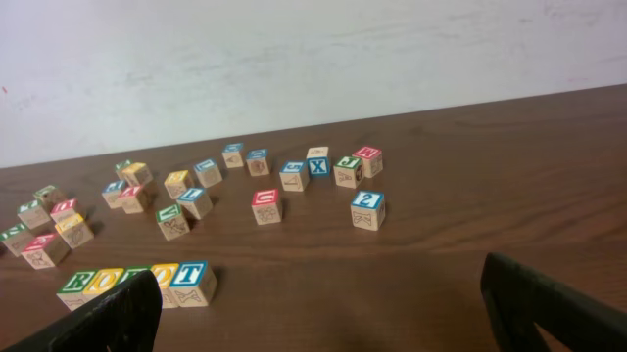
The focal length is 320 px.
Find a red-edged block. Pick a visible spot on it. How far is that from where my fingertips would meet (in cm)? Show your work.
Where the fingertips would meet: pixel (309, 291), depth ≈ 9.5 cm
Red-edged block: pixel (46, 249), depth ≈ 38.2 cm
Ahead = object depth − fingertip depth = 38.2 − 9.5 = 28.7 cm
Right of the fingertips ≈ -32.0 cm
Down from the fingertips ≈ 5.7 cm
Distance = √(ahead² + right² + down²) = √(28.7² + (-32.0)² + 5.7²) = 43.4 cm
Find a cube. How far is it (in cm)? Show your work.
Pixel: (266, 201)
Opposite edges: (264, 191), (269, 223)
Span in pixels = √((269 − 264)² + (223 − 191)²) = 32 px
Physical span ≈ 3.9 cm
Distance = focal length × physical span ÷ span in pixels = 320 × 3.9 ÷ 32 = 39.0 cm
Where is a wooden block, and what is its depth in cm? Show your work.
Pixel: (368, 201)
Opposite edges: (367, 192), (367, 229)
Span in pixels = 229 − 192 = 37 px
Physical span ≈ 4.1 cm
Distance = focal length × physical span ÷ span in pixels = 320 × 4.1 ÷ 37 = 35.5 cm
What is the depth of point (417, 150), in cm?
47.6
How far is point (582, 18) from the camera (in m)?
0.498
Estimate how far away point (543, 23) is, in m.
0.506
